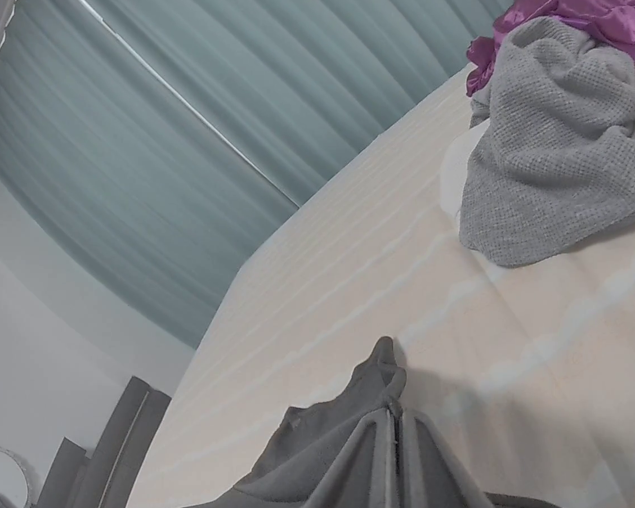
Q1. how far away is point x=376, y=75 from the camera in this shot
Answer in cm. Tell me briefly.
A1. The depth is 115.0 cm.

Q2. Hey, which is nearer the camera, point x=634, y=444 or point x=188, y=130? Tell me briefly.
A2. It's point x=634, y=444.

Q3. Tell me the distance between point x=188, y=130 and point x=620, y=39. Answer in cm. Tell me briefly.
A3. Looks like 163.5 cm.

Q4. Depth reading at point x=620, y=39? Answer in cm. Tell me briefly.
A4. Somewhere near 12.7 cm.

